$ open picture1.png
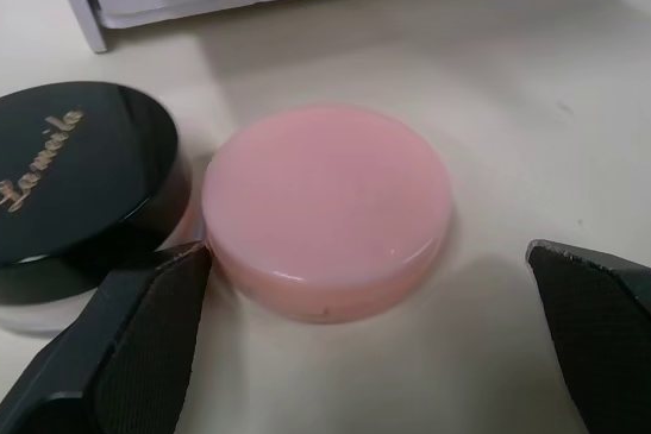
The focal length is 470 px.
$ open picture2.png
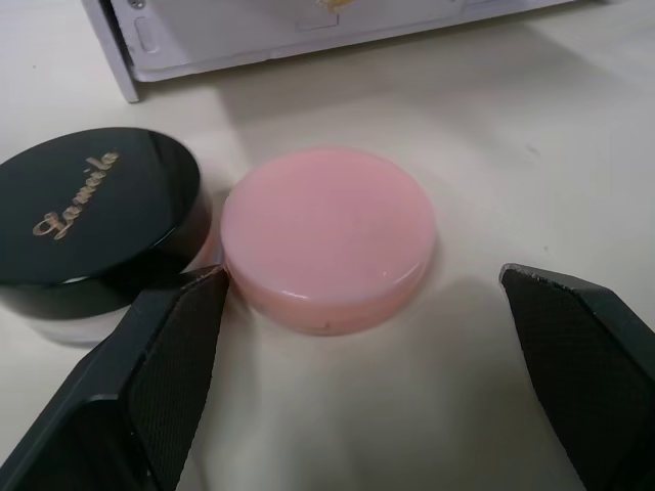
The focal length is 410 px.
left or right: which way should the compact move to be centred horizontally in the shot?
Right.
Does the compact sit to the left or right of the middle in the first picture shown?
Left.
